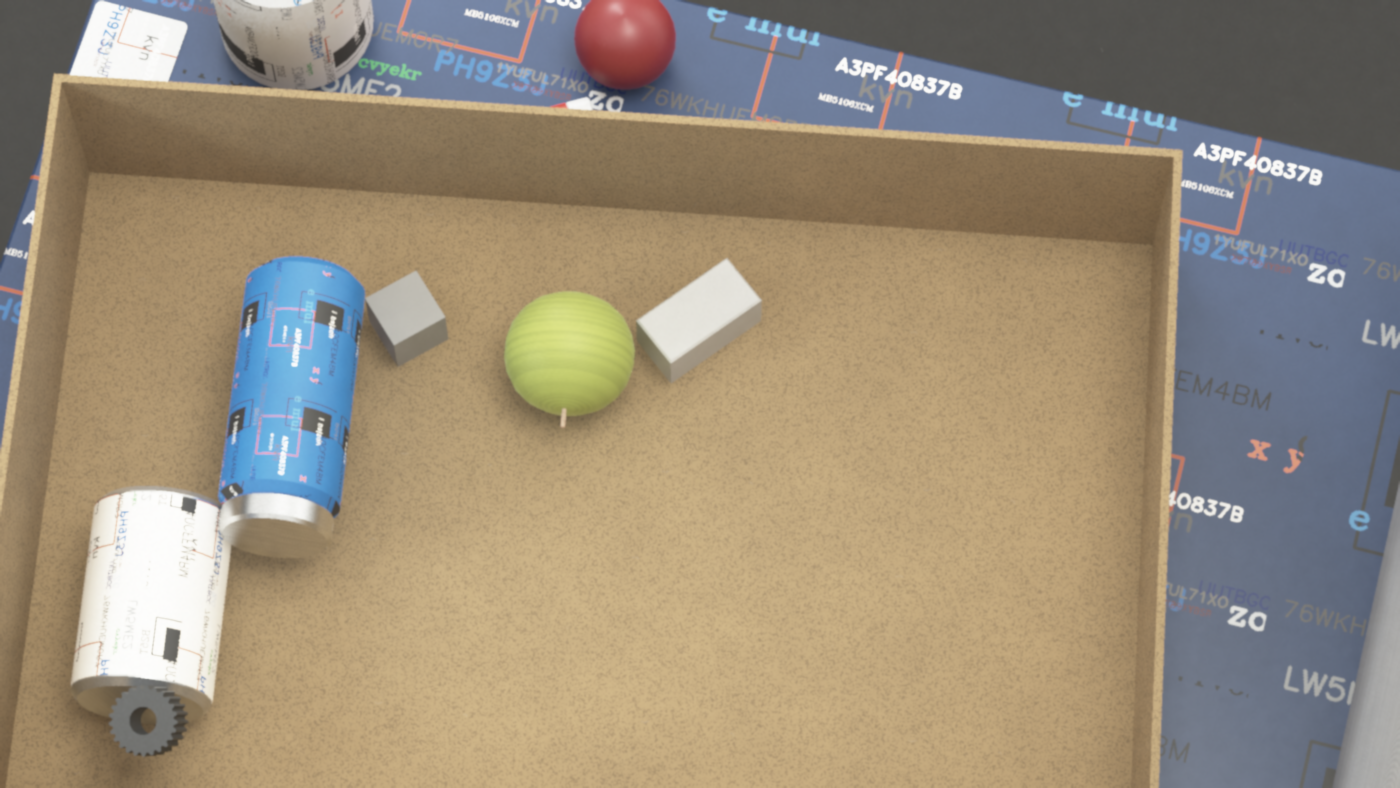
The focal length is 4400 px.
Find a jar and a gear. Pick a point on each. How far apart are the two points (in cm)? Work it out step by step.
Jar: pixel (290, 407), depth ≈ 230.2 cm
Gear: pixel (133, 727), depth ≈ 224.9 cm
Offset in the image plane ≈ 18.0 cm
Depth offset = 230.2 - 224.9 = 5.3 cm
Straight-line distance = √(offset in the image plane² + depth offset²) = √(18.0² + 5.3²) = 18.8 cm
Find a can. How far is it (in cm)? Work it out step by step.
Pixel: (151, 599)
Edge pixels: (142, 685), (166, 487)
Size in pixels = √((166 - 142)² + (685 - 487)²) = 199 px
Physical size ≈ 10.7 cm
Distance = focal length · physical size / size in pixels = 4400 · 10.7 / 199 = 236.6 cm
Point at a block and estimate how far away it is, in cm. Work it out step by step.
Pixel: (698, 320)
Edge pixels: (648, 355), (749, 285)
Size in pixels = √((749 - 648)² + (355 - 285)²) = 123 px
Physical size ≈ 6.7 cm
Distance = focal length · physical size / size in pixels = 4400 · 6.7 / 123 = 239.7 cm
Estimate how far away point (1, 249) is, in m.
3.364
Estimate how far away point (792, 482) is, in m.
2.381
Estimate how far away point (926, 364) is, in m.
2.407
